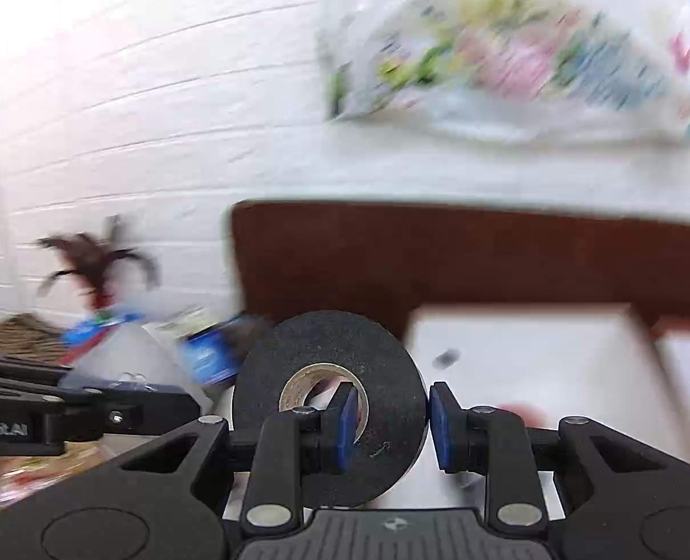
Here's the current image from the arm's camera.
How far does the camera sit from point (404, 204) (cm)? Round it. In this image, the depth of point (404, 204) is roughly 49 centimeters.
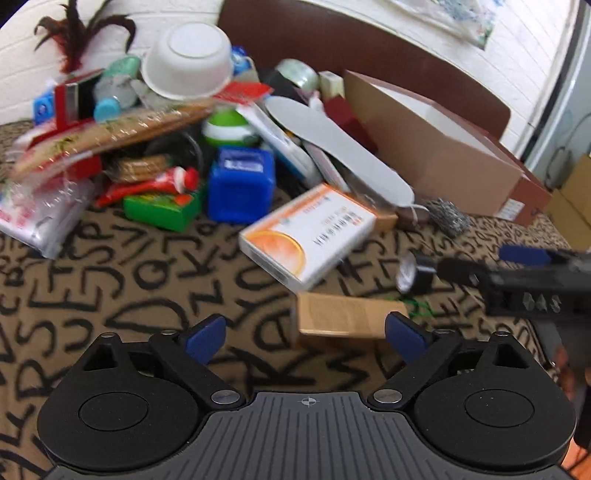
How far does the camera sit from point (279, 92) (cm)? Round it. In this image, the depth of point (279, 92) is roughly 38 centimeters.
